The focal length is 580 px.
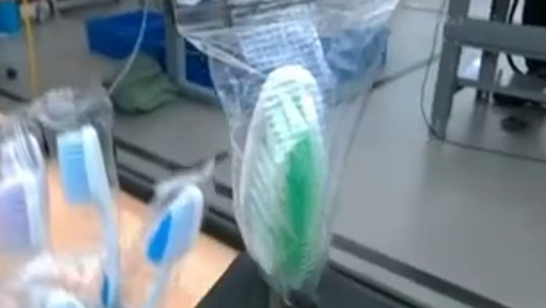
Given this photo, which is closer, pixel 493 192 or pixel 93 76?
pixel 493 192

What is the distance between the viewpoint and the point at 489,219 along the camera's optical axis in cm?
213.8

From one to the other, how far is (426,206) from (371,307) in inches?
87.11

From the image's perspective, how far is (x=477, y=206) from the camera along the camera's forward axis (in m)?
2.227

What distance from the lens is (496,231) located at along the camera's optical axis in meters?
2.066

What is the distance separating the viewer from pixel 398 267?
6.102ft

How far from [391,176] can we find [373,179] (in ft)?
0.287

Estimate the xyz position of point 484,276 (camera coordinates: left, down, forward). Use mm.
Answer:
(-647, 381, 1832)

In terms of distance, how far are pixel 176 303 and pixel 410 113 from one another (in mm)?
2754

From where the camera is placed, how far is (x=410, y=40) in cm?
427.2

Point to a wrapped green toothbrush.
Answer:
(281, 192)

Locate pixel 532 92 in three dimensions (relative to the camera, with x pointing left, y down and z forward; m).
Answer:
(-1.153, -0.273, 2.709)

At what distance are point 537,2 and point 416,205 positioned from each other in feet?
3.569

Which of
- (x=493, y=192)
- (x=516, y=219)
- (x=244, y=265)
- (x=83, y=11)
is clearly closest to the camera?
(x=244, y=265)

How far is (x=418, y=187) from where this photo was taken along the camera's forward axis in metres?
2.343

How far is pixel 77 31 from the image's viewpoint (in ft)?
14.009

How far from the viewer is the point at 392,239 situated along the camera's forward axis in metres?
2.008

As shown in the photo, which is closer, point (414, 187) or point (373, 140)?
point (414, 187)
